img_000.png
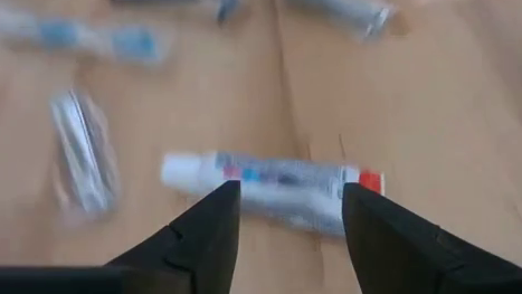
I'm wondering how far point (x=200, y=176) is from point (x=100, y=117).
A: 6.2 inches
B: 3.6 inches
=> B
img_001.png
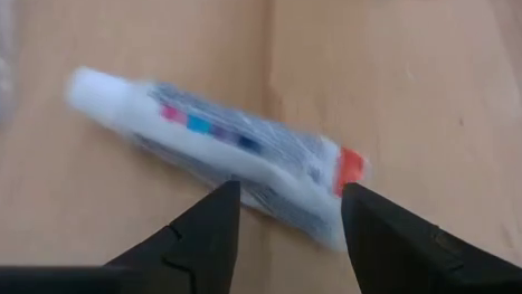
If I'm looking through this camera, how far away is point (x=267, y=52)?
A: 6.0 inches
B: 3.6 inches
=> A
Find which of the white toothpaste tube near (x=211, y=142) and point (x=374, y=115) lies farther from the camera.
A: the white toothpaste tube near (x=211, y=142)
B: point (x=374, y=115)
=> B
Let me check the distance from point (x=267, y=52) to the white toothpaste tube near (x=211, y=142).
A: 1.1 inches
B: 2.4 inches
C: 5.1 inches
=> B
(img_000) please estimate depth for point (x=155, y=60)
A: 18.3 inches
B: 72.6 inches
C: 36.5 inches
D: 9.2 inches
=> D
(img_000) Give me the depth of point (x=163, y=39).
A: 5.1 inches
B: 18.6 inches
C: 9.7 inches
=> C
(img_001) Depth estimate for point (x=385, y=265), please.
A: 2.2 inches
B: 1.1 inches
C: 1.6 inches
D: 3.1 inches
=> D
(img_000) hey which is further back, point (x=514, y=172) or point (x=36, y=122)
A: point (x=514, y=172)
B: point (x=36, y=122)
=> B
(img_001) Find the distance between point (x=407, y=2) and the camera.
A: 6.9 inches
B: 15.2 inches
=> A
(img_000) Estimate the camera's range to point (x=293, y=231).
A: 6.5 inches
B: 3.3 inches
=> A
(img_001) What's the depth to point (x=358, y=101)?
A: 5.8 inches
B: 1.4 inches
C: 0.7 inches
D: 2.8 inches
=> A
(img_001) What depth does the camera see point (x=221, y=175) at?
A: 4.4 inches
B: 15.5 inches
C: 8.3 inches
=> A
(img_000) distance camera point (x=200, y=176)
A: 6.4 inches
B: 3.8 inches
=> A
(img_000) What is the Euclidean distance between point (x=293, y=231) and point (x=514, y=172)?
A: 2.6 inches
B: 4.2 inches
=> B
